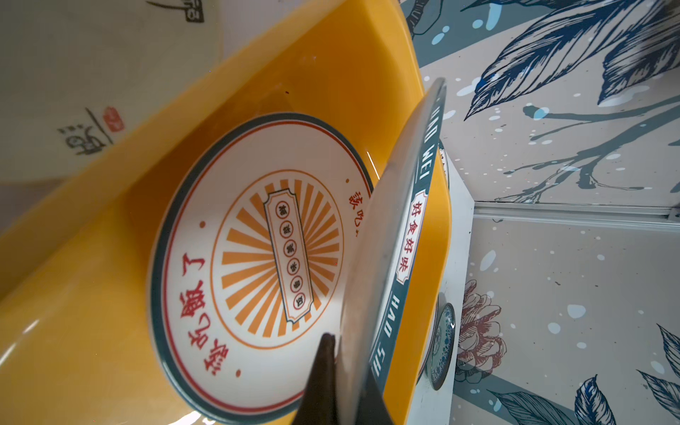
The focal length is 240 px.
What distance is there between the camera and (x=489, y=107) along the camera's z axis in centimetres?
37.7

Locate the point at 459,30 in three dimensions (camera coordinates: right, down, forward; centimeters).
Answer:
(13.7, -18.8, 27.2)

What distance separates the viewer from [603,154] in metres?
0.421

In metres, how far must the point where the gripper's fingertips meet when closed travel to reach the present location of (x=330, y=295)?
0.099

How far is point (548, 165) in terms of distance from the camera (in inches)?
19.24

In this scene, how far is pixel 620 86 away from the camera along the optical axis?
29.8cm

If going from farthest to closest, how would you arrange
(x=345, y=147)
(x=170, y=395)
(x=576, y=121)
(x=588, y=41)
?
(x=576, y=121), (x=588, y=41), (x=345, y=147), (x=170, y=395)

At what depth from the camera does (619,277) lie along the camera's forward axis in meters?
0.544

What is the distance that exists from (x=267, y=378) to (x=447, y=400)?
0.638 m

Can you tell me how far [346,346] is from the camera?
0.075m

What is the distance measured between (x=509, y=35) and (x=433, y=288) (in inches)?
10.83

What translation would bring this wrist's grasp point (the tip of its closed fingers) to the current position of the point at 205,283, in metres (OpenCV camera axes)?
(-0.065, -0.016, 0.025)

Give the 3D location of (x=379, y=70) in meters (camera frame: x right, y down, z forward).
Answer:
(0.032, -0.099, 0.185)

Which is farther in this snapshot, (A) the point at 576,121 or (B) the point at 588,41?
(A) the point at 576,121

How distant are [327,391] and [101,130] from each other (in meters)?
0.124

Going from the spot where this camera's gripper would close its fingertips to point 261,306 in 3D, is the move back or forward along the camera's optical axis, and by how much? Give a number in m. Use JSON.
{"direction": "forward", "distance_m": 0.050}

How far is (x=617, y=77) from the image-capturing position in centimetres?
28.8

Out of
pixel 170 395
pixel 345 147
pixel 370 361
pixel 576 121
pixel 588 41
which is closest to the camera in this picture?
pixel 370 361

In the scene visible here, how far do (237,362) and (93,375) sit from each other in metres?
0.058

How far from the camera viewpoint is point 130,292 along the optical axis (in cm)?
11.0

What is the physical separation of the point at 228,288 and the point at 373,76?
6.85 inches

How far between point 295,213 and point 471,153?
1.564 feet

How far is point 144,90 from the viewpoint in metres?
0.107

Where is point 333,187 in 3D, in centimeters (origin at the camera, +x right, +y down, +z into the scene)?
(-0.4, -1.4, 18.4)

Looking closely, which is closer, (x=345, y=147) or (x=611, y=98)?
(x=345, y=147)

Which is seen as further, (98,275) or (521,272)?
(521,272)

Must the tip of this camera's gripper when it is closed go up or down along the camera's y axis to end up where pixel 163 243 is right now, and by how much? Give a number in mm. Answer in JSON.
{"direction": "up", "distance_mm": 37}
